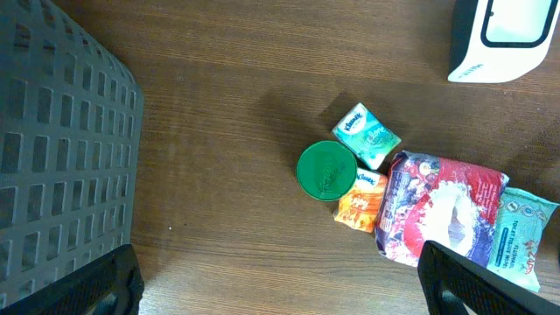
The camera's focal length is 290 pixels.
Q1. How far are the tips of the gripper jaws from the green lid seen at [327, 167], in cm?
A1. 22.2 centimeters

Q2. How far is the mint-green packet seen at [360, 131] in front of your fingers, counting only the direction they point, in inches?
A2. 10.6 inches

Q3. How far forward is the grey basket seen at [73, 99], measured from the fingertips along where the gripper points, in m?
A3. 0.169 meters

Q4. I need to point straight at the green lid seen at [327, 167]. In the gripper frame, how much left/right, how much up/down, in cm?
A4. Right: 5.1 centimeters, down: 7.3 centimeters

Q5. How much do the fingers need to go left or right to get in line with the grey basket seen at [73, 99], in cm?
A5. Left: 17.9 centimeters

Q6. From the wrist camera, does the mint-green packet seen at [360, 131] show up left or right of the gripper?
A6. Right

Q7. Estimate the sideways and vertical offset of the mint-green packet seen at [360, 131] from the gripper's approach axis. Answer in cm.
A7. Right: 10.2 centimeters, down: 5.7 centimeters

